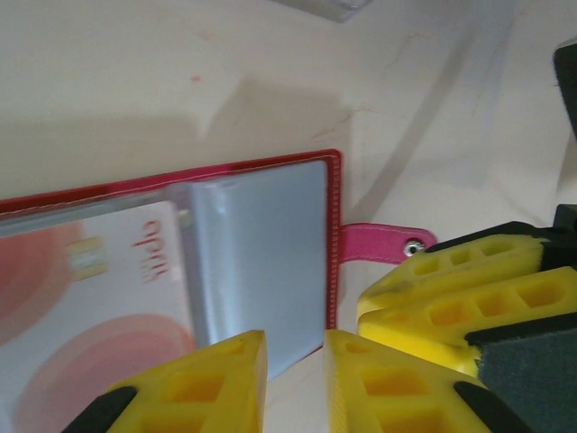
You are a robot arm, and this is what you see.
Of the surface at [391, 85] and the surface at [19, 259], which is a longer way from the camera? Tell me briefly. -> The surface at [391, 85] is the farther one.
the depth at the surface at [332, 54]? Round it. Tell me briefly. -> Close to 15 centimeters.
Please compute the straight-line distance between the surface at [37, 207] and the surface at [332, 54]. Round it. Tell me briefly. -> I get 12 centimeters.
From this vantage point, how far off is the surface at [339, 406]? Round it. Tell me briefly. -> I'd say 7 centimeters.
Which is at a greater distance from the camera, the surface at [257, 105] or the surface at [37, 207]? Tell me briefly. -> The surface at [257, 105] is the farther one.
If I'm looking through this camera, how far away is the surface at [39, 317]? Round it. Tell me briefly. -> I'd say 9 centimeters.
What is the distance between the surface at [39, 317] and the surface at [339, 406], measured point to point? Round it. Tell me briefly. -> It comes to 8 centimeters.
